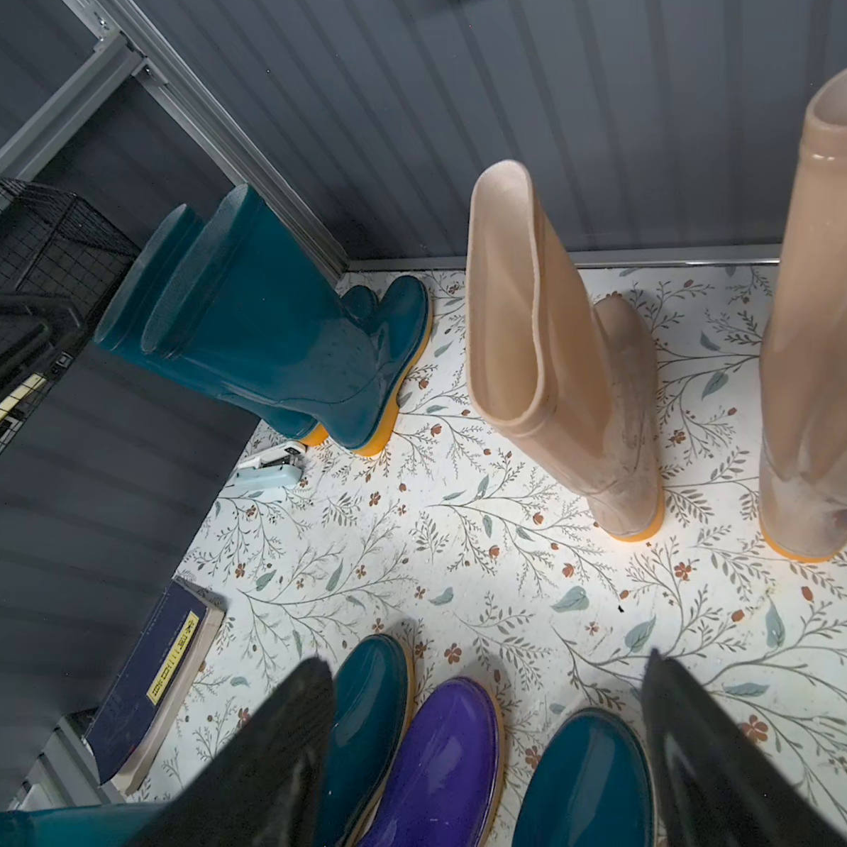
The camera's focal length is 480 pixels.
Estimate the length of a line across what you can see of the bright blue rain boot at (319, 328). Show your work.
Actual size ≈ 26.3 cm
Endpoints: (180, 262), (408, 370)
Apparent size = √((408 - 180)² + (370 - 262)²) = 252 px
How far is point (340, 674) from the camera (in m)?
0.440
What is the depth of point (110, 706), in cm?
57.5
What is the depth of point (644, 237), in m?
0.576
